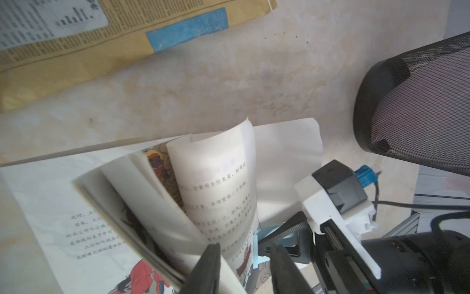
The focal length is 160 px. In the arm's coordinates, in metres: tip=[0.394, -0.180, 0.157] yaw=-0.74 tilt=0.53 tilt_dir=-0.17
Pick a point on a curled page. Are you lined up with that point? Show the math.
Curled page: pixel (216, 183)
Spot straight below the gripper: (209, 201)
Offset right in the image ≈ 0.006 m
Offset up in the image ≈ 0.015 m
Image right, in the arm's axes = (cos(yaw), sin(yaw)) = (cos(-0.74), sin(-0.74)) = (0.738, -0.674)
Image up, in the arm's axes = (-sin(yaw), cos(yaw)) = (0.674, 0.738)
Move = offset right × image right + offset up × image up = 0.006 × (0.738, -0.674) + 0.015 × (0.674, 0.738) = (0.015, 0.007) m
New position = tip + move = (0.394, -0.180) + (0.015, 0.007) = (0.409, -0.173) m
Length of the move = √(0.015² + 0.007²) = 0.017 m
Lined up (within 0.02 m)? 0.017 < 0.02, so yes
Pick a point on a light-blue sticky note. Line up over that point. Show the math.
Light-blue sticky note: pixel (265, 232)
Spot straight below the gripper: (209, 201)
Offset right in the image ≈ 0.080 m
Offset up in the image ≈ -0.072 m
Image right, in the arm's axes = (cos(yaw), sin(yaw)) = (cos(-0.74), sin(-0.74)) = (0.738, -0.674)
Image up, in the arm's axes = (-sin(yaw), cos(yaw)) = (0.674, 0.738)
Move = offset right × image right + offset up × image up = 0.080 × (0.738, -0.674) + (-0.072) × (0.674, 0.738) = (0.011, -0.107) m
New position = tip + move = (0.394, -0.180) + (0.011, -0.107) = (0.405, -0.287) m
Length of the move = √(0.011² + (-0.107)²) = 0.108 m
Lined up already (within 0.02 m)? 0.108 ≥ 0.02, so no
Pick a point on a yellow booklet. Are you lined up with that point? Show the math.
Yellow booklet: pixel (76, 64)
Spot straight below the gripper: (209, 201)
Offset right in the image ≈ -0.095 m
Offset up in the image ≈ 0.111 m
Image right, in the arm's axes = (cos(yaw), sin(yaw)) = (cos(-0.74), sin(-0.74)) = (0.738, -0.674)
Image up, in the arm's axes = (-sin(yaw), cos(yaw)) = (0.674, 0.738)
Move = offset right × image right + offset up × image up = -0.095 × (0.738, -0.674) + 0.111 × (0.674, 0.738) = (0.005, 0.146) m
New position = tip + move = (0.394, -0.180) + (0.005, 0.146) = (0.399, -0.034) m
Length of the move = √(0.005² + 0.146²) = 0.146 m
Lined up (within 0.02 m)? 0.146 ≥ 0.02, so no
